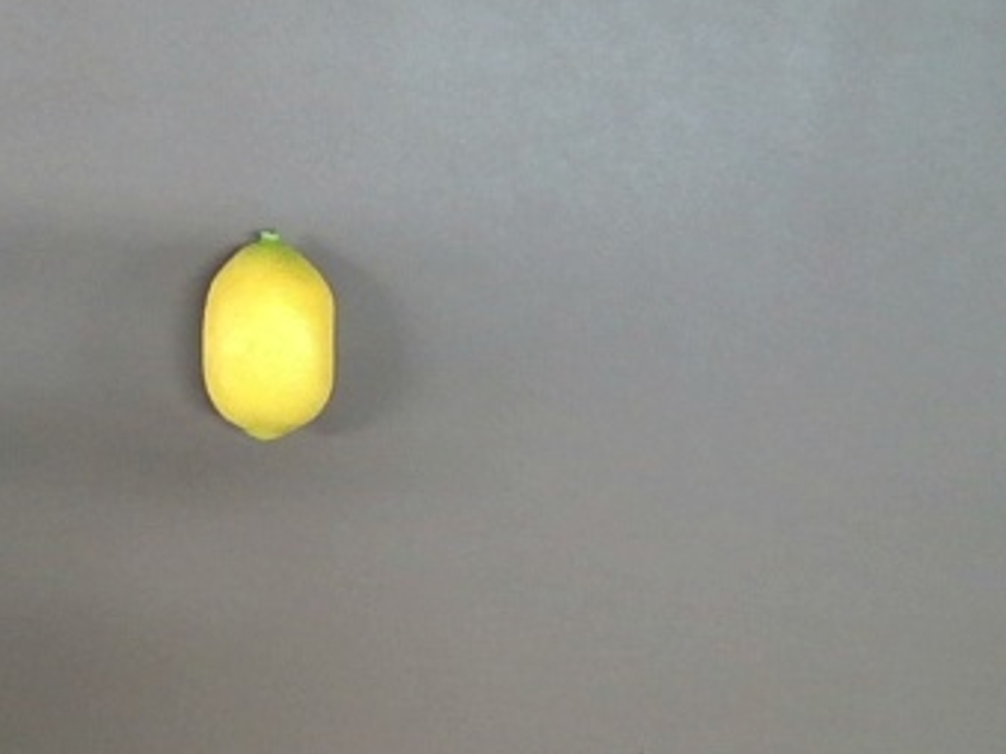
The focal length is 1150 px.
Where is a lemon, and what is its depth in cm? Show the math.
Location: (265, 307)
Edge pixels: (268, 233), (268, 437)
Apparent size = 437 - 233 = 204 px
Real size ≈ 9.2 cm
Depth = focal length × real size / apparent size = 1150 × 9.2 / 204 = 51.9 cm
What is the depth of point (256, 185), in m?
0.540
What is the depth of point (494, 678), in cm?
57.9
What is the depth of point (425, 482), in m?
0.562
